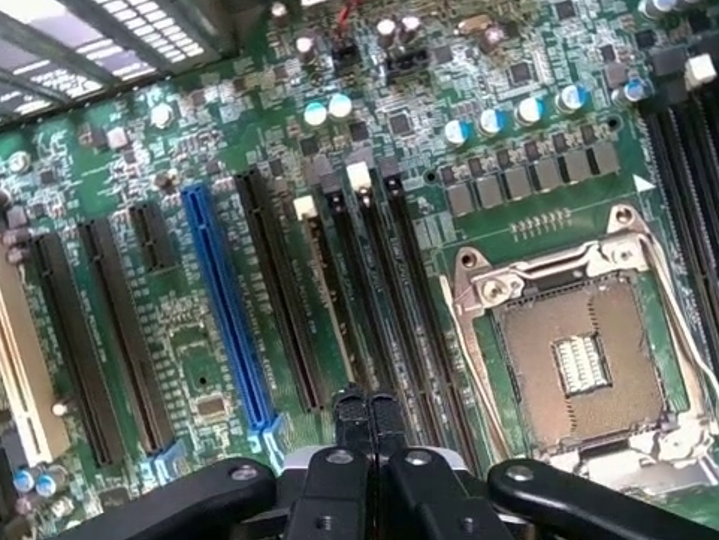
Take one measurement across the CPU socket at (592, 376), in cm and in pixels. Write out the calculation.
Real span ≈ 7.9 cm
Opposite edges: (556, 251), (619, 467)
Apparent span = √((619 − 556)² + (467 − 251)²) = 225 px
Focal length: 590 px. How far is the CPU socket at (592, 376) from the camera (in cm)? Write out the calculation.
Depth = focal length × real span ÷ apparent span = 590 × 7.9 ÷ 225 = 20.7 cm
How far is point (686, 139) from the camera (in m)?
0.199
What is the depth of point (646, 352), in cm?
20.4
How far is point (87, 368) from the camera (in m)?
0.219
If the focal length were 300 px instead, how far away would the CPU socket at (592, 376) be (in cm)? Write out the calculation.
Depth = focal length × real span ÷ apparent span = 300 × 7.9 ÷ 225 = 10.5 cm
